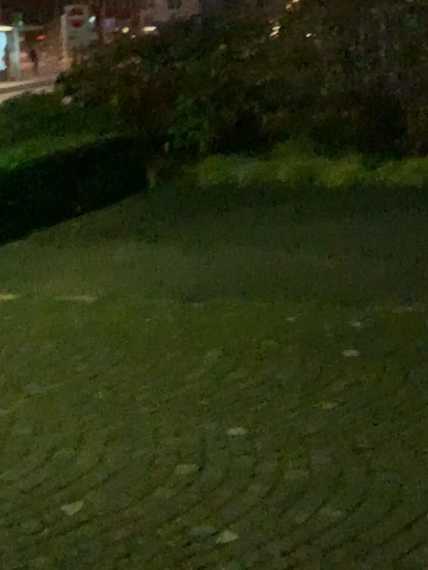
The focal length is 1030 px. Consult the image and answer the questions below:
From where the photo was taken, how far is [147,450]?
4.12 meters

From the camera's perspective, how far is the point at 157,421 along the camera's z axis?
4.42 m

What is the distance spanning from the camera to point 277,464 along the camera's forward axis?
12.8 ft

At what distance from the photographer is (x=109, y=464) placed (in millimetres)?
4000

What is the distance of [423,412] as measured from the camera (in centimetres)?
438

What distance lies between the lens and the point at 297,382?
481 centimetres
